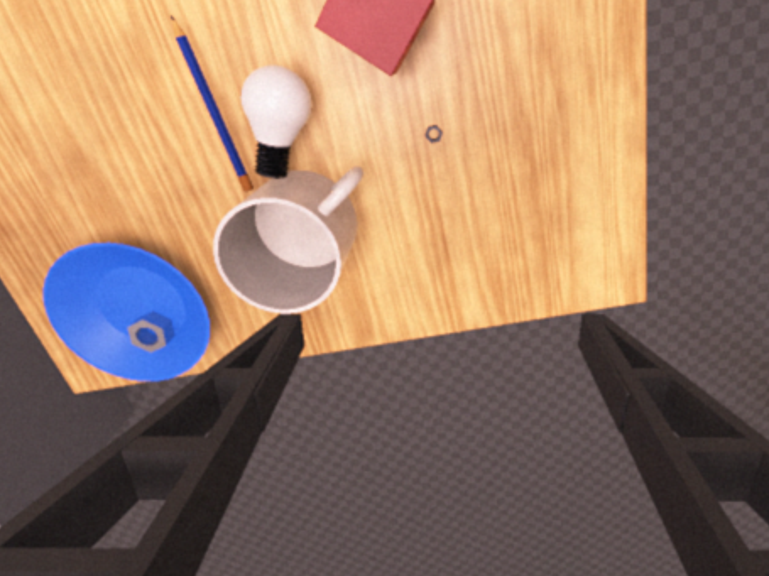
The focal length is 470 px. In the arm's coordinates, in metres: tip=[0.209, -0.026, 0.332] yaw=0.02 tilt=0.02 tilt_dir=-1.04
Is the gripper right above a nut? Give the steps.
Nut: at (438, 137)
Where the gripper would land: (437, 130)
Error right in the picture ≈ 0.001 m
Error up in the picture ≈ -0.005 m
Picture right, in the arm's axes = (cos(yaw), sin(yaw)) = (cos(0.02), sin(0.02)) = (1.000, 0.020)
Picture up, in the arm's axes = (-sin(yaw), cos(yaw)) = (-0.020, 1.000)
Move = error right · picture right + error up · picture up = 0.001 · (1.000, 0.020) + (-0.005) · (-0.020, 1.000) = (0.001, -0.005) m
Goal = tip + move = (0.209, -0.026) + (0.001, -0.005) = (0.210, -0.031) m
Length of the move = √(0.001² + (-0.005)²) = 0.005 m
Lined up (within 0.02 m)? 0.005 < 0.02, so yes
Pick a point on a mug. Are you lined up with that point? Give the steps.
Mug: at (288, 242)
Where the gripper would land: (437, 130)
Error right in the picture ≈ -0.135 m
Error up in the picture ≈ -0.097 m
Picture right, in the arm's axes = (cos(yaw), sin(yaw)) = (cos(0.02), sin(0.02)) = (1.000, 0.020)
Picture up, in the arm's axes = (-sin(yaw), cos(yaw)) = (-0.020, 1.000)
Move = error right · picture right + error up · picture up = -0.135 · (1.000, 0.020) + (-0.097) · (-0.020, 1.000) = (-0.133, -0.100) m
Goal = tip + move = (0.209, -0.026) + (-0.133, -0.100) = (0.076, -0.126) m
Length of the move = √((-0.133)² + (-0.100)²) = 0.166 m
Lined up (within 0.02 m)? 0.166 ≥ 0.02, so no
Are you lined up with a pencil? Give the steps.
Pencil: at (212, 105)
Where the gripper would land: (437, 130)
Error right in the picture ≈ -0.178 m
Error up in the picture ≈ 0.021 m
Picture right, in the arm's axes = (cos(yaw), sin(yaw)) = (cos(0.02), sin(0.02)) = (1.000, 0.020)
Picture up, in the arm's axes = (-sin(yaw), cos(yaw)) = (-0.020, 1.000)
Move = error right · picture right + error up · picture up = -0.178 · (1.000, 0.020) + 0.021 · (-0.020, 1.000) = (-0.178, 0.017) m
Goal = tip + move = (0.209, -0.026) + (-0.178, 0.017) = (0.031, -0.009) m
Length of the move = √((-0.178)² + 0.017²) = 0.179 m
Lined up (within 0.02 m)? 0.179 ≥ 0.02, so no
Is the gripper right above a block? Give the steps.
Block: at (376, 9)
Where the gripper would land: (437, 130)
Error right in the picture ≈ -0.039 m
Error up in the picture ≈ 0.084 m
Picture right, in the arm's axes = (cos(yaw), sin(yaw)) = (cos(0.02), sin(0.02)) = (1.000, 0.020)
Picture up, in the arm's axes = (-sin(yaw), cos(yaw)) = (-0.020, 1.000)
Move = error right · picture right + error up · picture up = -0.039 · (1.000, 0.020) + 0.084 · (-0.020, 1.000) = (-0.041, 0.083) m
Goal = tip + move = (0.209, -0.026) + (-0.041, 0.083) = (0.168, 0.057) m
Length of the move = √((-0.041)² + 0.083²) = 0.093 m
Lined up (within 0.02 m)? 0.093 ≥ 0.02, so no
